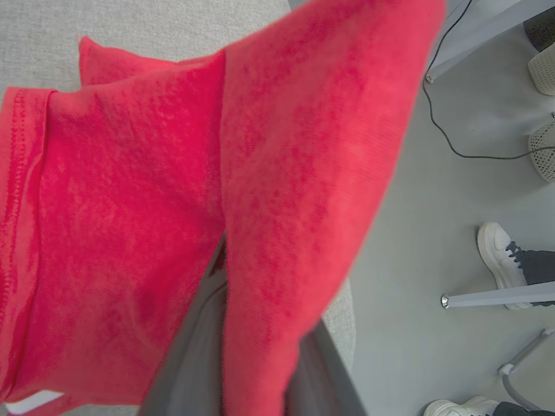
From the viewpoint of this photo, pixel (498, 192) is 109.9 centimeters away.
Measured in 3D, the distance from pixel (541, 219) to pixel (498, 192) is 21.0 centimeters.
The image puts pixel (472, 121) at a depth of 113.6 centimeters.
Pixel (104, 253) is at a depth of 11.7 centimeters.
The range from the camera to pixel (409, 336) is 80.4 centimeters.
